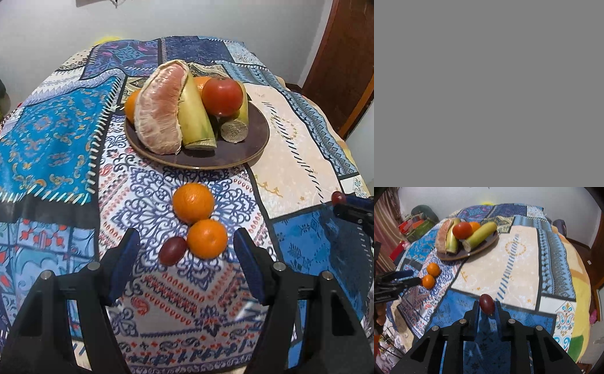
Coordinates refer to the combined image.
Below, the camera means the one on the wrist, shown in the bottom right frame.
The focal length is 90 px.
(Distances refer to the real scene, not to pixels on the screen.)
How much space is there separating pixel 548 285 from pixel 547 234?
0.626ft

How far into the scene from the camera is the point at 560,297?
0.124m

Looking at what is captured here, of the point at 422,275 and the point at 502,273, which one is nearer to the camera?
the point at 502,273

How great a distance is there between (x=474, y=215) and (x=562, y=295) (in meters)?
0.537

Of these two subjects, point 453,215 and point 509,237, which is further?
point 453,215

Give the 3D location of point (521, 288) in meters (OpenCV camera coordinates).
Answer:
(0.056, 0.013, 0.151)

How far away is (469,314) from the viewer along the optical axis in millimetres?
85

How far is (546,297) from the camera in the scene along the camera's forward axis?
132 millimetres

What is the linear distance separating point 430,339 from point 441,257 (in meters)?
0.211

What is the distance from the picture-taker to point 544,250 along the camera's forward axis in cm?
18.8

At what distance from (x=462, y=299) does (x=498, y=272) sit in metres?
0.085

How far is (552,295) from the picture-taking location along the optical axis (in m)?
0.130

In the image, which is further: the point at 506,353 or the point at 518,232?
the point at 518,232

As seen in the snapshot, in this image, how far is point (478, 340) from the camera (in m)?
0.117

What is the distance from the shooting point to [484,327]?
127 millimetres

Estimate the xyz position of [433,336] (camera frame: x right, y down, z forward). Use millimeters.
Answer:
(-42, 42, 49)

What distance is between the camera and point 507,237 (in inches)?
9.27
